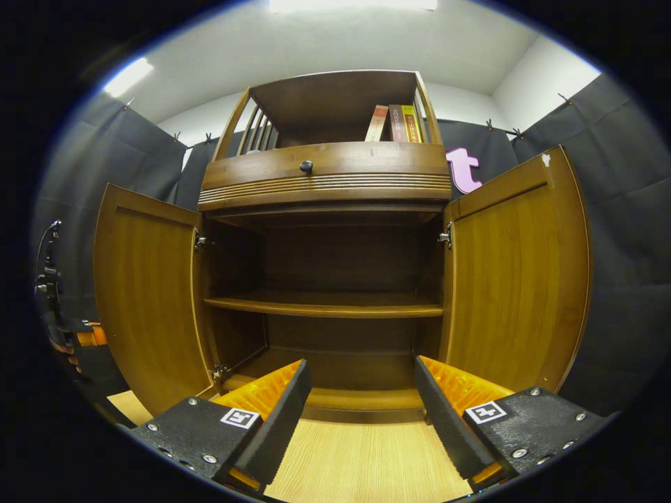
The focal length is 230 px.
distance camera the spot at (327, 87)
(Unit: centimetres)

roughly 63.4 cm

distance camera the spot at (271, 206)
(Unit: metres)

roughly 0.458 m

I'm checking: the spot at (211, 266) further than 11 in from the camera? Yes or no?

yes

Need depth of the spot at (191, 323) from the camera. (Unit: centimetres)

roughly 41.3 cm

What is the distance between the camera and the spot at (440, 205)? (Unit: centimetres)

roughly 41.4 cm

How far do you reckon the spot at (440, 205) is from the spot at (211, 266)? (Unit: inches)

roughly 22.5 in

